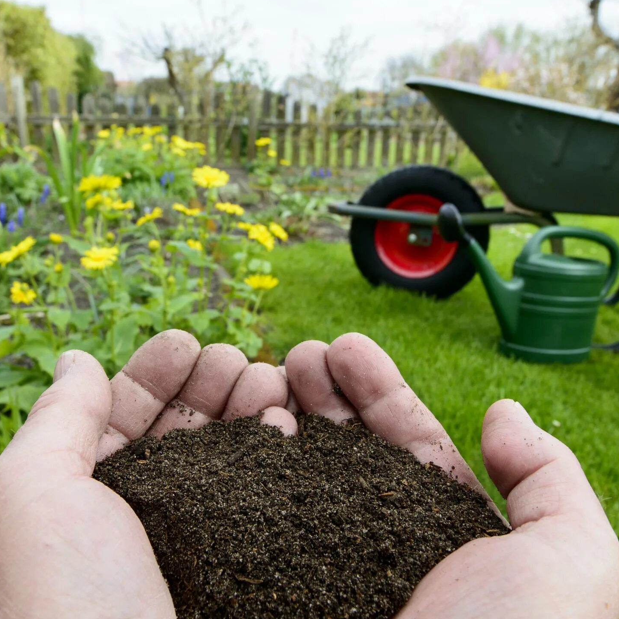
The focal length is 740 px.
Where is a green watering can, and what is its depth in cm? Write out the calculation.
Location: (543, 292)
Opposite edges: (437, 216), (593, 328)
Size in pixels = sqrt((593 - 437)**2 + (328 - 216)**2) = 192 px
Actual size ~ 40.6 cm
Distance from the camera = focal length * actual size / size in pixels = 740 * 40.6 / 192 = 156.5 cm
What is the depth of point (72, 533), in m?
0.925
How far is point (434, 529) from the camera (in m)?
0.980
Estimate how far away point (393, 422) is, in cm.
106.4
